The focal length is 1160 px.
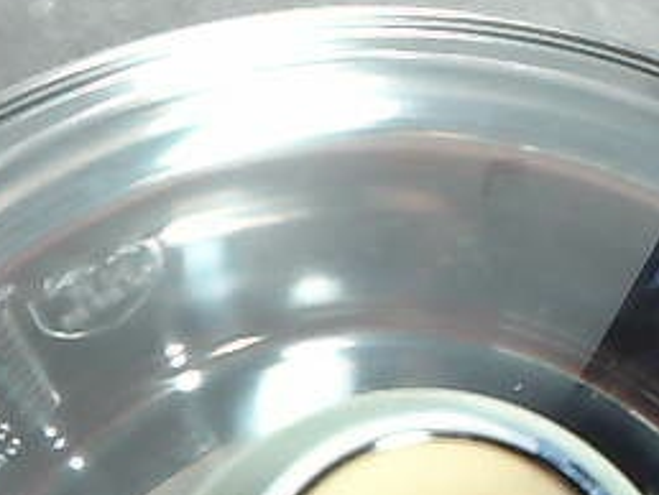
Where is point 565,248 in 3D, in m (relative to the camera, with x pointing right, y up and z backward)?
(0.047, 0.000, -0.228)

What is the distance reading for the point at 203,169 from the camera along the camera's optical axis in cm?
22.2

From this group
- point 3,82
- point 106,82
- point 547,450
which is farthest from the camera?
point 3,82

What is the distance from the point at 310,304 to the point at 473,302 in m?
0.033

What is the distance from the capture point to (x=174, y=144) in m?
0.220

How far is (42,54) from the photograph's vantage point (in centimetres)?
38.4

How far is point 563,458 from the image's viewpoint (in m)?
0.127

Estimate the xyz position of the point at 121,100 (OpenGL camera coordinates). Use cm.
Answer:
(-3.8, 2.7, -21.8)

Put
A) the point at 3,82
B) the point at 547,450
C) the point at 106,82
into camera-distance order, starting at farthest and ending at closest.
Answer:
the point at 3,82, the point at 106,82, the point at 547,450

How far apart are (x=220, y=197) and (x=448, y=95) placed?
4.8 centimetres

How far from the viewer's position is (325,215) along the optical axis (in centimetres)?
22.8

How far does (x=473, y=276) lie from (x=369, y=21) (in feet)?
0.178

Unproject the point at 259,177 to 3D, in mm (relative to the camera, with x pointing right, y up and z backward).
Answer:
(-13, 13, -224)

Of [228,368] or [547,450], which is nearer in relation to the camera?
[547,450]

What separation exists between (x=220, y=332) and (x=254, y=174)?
0.033 metres

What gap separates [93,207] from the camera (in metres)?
0.217

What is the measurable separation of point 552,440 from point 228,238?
11.1 centimetres

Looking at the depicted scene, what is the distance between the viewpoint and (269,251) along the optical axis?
0.230 meters

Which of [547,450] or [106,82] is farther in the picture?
[106,82]

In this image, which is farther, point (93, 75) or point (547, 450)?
point (93, 75)

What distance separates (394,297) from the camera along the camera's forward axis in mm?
236

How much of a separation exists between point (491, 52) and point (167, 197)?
6.8cm

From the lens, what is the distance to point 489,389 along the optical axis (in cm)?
23.9
